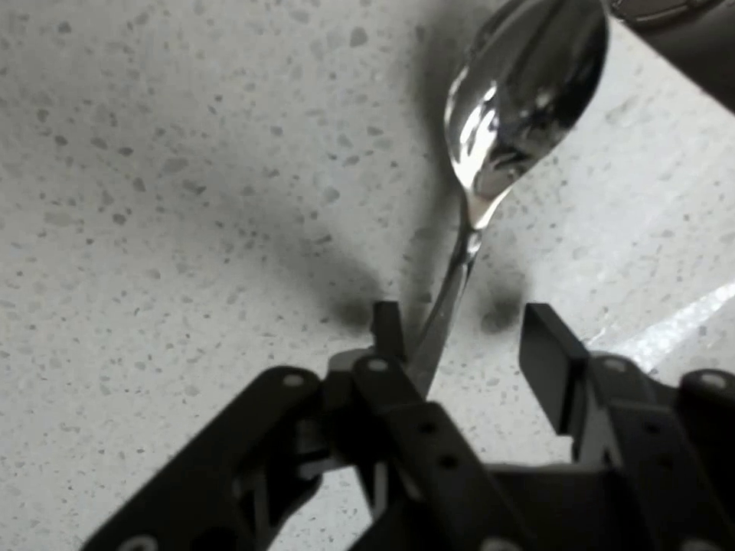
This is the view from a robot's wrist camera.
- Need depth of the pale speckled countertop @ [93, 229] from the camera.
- 15.5 centimeters
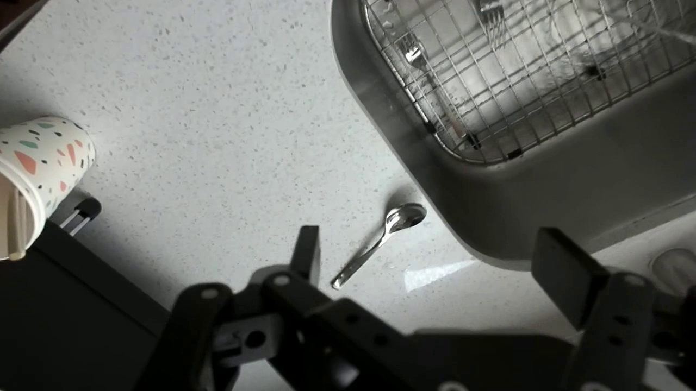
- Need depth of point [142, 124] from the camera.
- 36.9 centimeters
